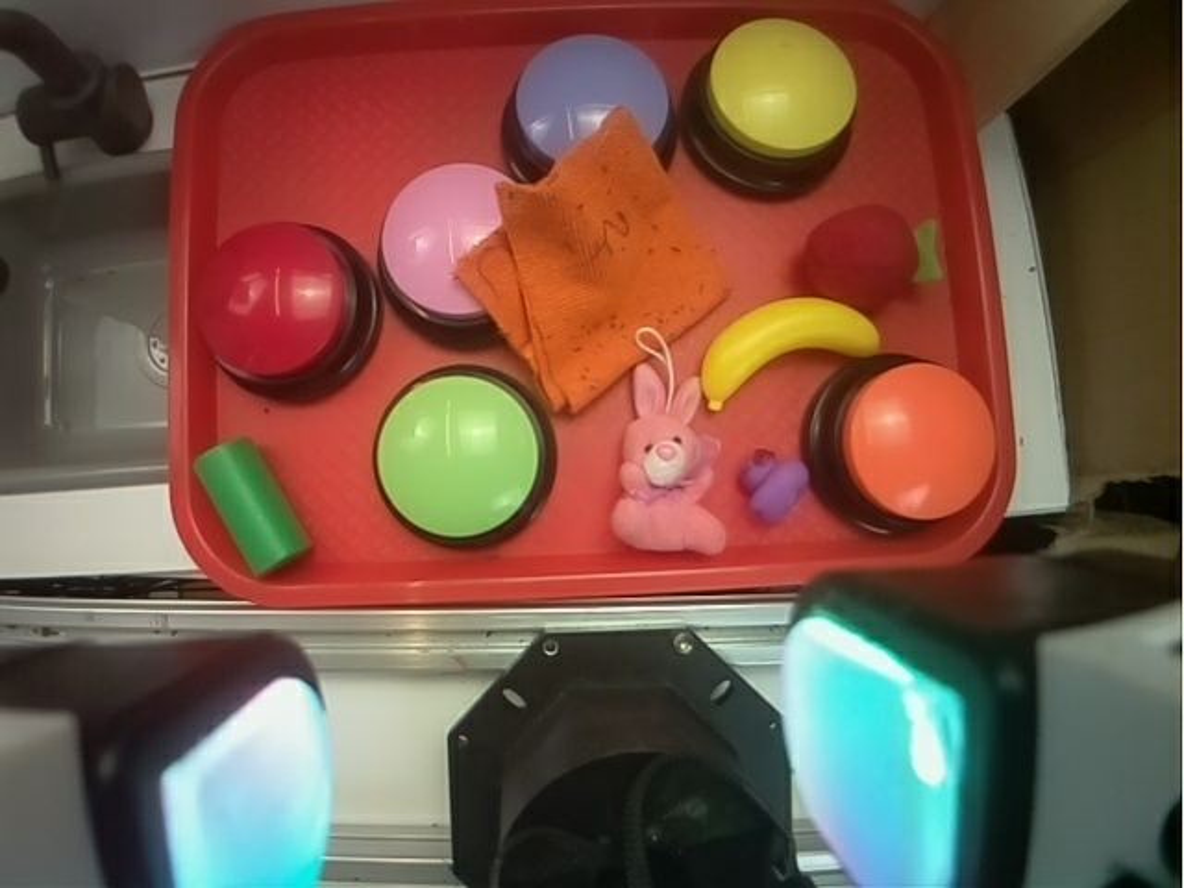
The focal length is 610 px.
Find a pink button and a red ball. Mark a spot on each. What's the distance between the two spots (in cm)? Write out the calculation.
Pink button: at (444, 232), depth ≈ 27.1 cm
Red ball: at (861, 254), depth ≈ 27.3 cm
Difference across the image ≈ 18.9 cm
Depth difference = 27.3 - 27.1 = 0.2 cm
Total distance = sqrt(difference across the image^2 + depth difference^2) = sqrt(18.9^2 + 0.2^2) = 18.9 cm
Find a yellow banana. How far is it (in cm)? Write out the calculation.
Location: (789, 341)
Edge pixels: (701, 372), (861, 314)
Span in pixels = sqrt((861 - 701)^2 + (372 - 314)^2) = 170 px
True span ≈ 8.1 cm
Depth = focal length * true span / span in pixels = 610 * 8.1 / 170 = 29.1 cm
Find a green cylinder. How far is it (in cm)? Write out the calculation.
Location: (250, 504)
Edge pixels: (218, 444), (286, 565)
Span in pixels = sqrt((286 - 218)^2 + (565 - 444)^2) = 139 px
True span ≈ 6.3 cm
Depth = focal length * true span / span in pixels = 610 * 6.3 / 139 = 27.6 cm
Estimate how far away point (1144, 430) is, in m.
0.280
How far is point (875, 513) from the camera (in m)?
0.280
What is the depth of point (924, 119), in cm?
31.6
